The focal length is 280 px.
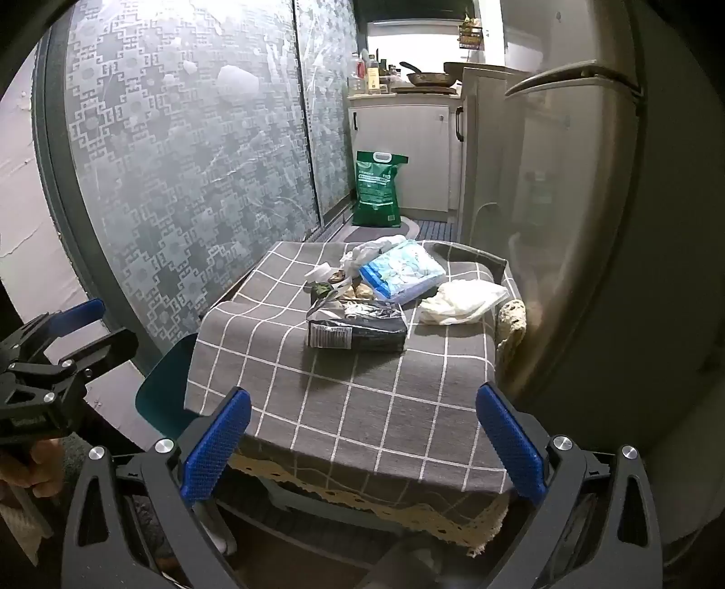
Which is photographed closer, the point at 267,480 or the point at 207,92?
the point at 267,480

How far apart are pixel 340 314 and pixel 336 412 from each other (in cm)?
7.2

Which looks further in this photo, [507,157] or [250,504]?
[250,504]

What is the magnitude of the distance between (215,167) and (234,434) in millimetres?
731

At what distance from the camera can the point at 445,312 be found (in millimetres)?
225

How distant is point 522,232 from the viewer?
0.286m

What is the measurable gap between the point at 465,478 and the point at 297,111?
45.92 inches

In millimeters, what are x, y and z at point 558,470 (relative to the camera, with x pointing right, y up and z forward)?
(54, -45, 51)

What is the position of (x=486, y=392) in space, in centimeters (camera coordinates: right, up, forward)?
(4.9, -3.4, 9.8)

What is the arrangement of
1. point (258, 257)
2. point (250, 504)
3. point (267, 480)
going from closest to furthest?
1. point (267, 480)
2. point (250, 504)
3. point (258, 257)

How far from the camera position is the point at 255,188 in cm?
77.3

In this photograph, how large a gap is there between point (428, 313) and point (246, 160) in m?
0.755

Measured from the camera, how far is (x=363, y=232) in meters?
1.437

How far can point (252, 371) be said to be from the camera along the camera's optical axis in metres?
0.220

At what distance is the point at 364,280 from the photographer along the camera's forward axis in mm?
280

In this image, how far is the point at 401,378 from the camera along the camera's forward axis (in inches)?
7.59

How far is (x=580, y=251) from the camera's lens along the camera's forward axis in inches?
6.00
